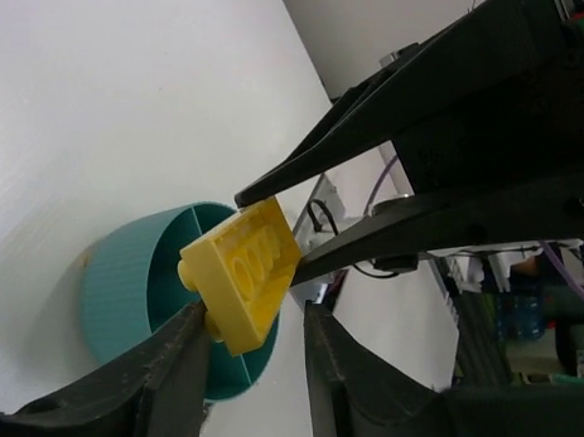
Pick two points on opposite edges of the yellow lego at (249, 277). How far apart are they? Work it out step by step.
Real span ≈ 3.1 cm
Opposite edges: (220, 225), (273, 320)
Span in the image = √((273 − 220)² + (320 − 225)²) = 109 px
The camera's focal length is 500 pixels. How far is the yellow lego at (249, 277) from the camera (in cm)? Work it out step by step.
Depth = focal length × real span ÷ span in the image = 500 × 3.1 ÷ 109 = 14.2 cm
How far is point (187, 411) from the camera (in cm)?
11.3
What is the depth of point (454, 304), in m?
1.216
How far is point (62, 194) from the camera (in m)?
0.374
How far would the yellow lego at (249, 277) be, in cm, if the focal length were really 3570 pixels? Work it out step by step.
Depth = focal length × real span ÷ span in the image = 3570 × 3.1 ÷ 109 = 101.5 cm
